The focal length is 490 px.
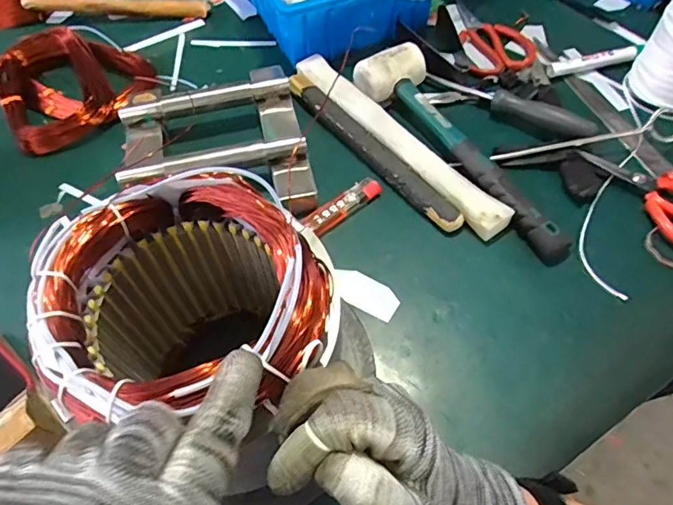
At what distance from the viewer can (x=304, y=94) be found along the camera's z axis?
1.792ft

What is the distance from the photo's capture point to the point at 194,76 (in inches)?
23.15

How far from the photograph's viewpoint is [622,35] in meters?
0.579

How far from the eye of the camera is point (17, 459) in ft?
0.539

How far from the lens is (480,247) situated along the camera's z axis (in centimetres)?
44.6

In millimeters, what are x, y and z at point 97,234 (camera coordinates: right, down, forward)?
(-125, -9, 257)

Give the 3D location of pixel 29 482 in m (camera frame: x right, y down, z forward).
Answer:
(-0.098, 0.073, 0.155)

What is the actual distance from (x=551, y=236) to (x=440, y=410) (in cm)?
17.9

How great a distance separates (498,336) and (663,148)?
0.269 meters

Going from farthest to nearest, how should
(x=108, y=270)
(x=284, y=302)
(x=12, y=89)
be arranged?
(x=12, y=89) > (x=108, y=270) > (x=284, y=302)

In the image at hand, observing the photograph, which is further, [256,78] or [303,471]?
[256,78]

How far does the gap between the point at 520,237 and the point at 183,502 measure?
1.221 ft

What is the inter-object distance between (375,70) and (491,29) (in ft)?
0.608

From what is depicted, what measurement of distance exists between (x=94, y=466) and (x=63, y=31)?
0.591 metres

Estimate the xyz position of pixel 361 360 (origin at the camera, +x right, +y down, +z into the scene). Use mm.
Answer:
(19, 83, 381)

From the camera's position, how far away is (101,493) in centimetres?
15.0

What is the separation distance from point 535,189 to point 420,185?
0.370 ft

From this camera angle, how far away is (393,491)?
0.669ft

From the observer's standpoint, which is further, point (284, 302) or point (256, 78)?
point (256, 78)

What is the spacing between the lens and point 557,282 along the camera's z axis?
0.421 meters

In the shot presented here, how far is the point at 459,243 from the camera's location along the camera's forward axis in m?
0.447

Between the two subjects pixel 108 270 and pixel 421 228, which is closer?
pixel 108 270

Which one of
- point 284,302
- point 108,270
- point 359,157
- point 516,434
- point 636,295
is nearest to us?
point 284,302
